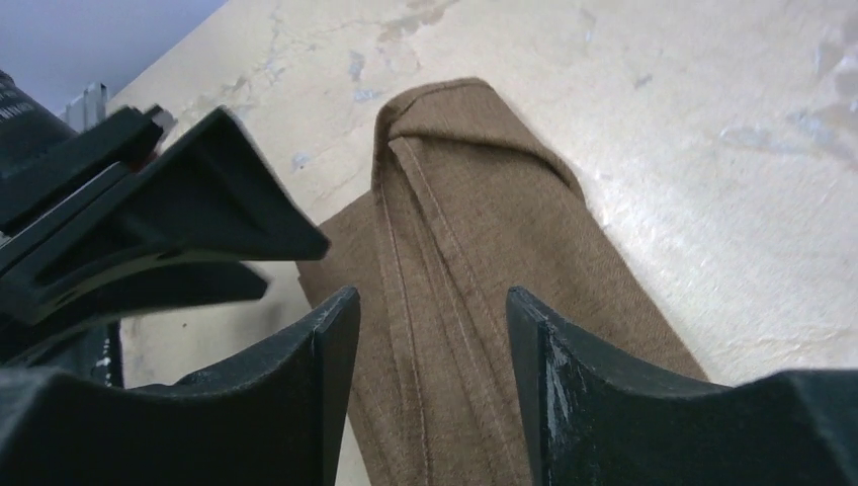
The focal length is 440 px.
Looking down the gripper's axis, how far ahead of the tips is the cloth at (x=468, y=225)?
0.069 m.
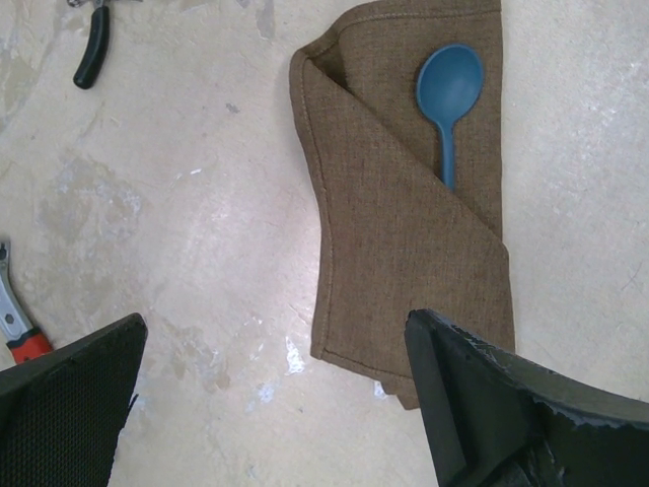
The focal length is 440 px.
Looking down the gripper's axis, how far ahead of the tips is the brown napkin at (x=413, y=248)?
0.104 m.
